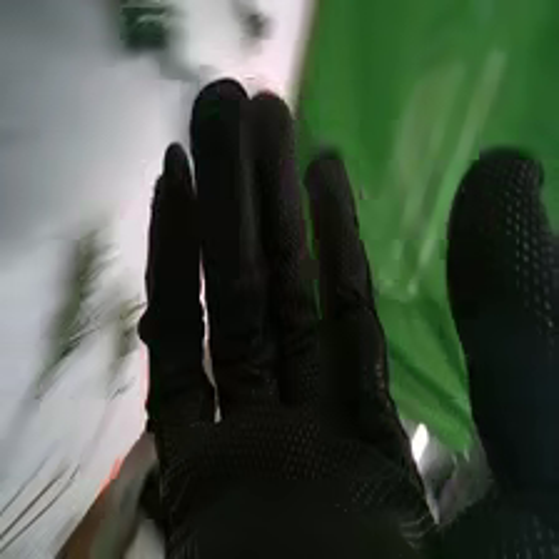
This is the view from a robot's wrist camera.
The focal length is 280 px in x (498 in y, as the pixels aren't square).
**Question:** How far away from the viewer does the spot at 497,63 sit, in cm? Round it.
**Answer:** about 104 centimetres

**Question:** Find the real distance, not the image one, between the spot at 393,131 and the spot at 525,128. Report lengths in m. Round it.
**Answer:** about 0.46 metres

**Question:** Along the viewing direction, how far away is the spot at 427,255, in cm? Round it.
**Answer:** about 122 centimetres

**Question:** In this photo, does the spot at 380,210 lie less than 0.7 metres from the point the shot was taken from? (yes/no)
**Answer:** no

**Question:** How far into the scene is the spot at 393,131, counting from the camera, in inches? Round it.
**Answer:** about 47 inches

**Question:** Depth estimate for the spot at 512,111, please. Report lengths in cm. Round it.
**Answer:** about 105 centimetres

